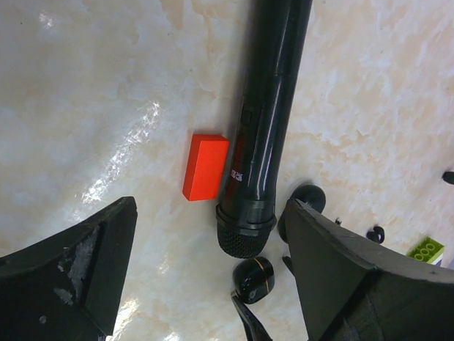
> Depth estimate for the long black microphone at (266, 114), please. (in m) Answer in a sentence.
The distance between the lens and the long black microphone at (266, 114) is 0.218 metres.
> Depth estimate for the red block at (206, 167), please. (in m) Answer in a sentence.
The distance between the lens and the red block at (206, 167) is 0.236 metres.
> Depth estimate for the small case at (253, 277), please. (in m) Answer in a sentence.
The distance between the lens and the small case at (253, 277) is 0.322 metres.
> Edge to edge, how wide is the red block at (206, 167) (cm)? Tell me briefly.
The red block at (206, 167) is approximately 2.9 centimetres in width.
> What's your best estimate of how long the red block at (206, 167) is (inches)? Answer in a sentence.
Measured along its longest side, the red block at (206, 167) is about 2.1 inches.
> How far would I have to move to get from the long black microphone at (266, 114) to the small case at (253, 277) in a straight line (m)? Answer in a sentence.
The actual distance between the long black microphone at (266, 114) and the small case at (253, 277) is close to 0.182 metres.
